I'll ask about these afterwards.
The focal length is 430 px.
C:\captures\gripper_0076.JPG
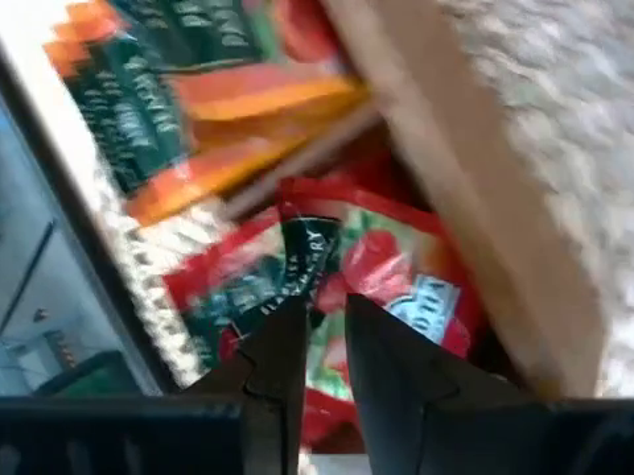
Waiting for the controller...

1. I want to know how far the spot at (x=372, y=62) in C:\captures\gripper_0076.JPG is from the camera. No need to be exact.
0.1 meters
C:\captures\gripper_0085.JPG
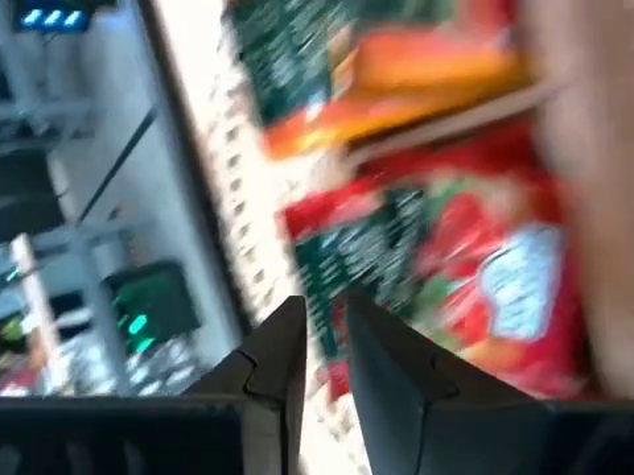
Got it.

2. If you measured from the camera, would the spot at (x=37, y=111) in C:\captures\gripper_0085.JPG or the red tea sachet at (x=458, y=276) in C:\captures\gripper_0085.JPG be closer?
the red tea sachet at (x=458, y=276) in C:\captures\gripper_0085.JPG
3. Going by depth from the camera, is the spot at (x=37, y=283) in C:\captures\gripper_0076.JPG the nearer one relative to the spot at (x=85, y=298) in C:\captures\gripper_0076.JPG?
no
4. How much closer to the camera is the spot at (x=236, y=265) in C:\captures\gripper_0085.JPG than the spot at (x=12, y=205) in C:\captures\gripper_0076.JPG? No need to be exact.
2.2 meters
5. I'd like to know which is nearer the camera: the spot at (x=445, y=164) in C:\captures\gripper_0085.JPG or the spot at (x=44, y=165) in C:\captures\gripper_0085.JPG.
the spot at (x=445, y=164) in C:\captures\gripper_0085.JPG
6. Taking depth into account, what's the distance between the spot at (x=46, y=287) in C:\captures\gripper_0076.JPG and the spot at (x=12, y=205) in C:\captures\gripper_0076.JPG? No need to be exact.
0.6 meters
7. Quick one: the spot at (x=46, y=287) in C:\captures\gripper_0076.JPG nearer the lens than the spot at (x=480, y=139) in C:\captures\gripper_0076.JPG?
no
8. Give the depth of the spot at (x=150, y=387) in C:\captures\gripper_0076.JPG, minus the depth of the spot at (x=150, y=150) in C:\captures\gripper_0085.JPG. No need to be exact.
-2.2 meters
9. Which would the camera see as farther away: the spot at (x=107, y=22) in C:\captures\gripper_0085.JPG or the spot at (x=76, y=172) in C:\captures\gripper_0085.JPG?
the spot at (x=76, y=172) in C:\captures\gripper_0085.JPG
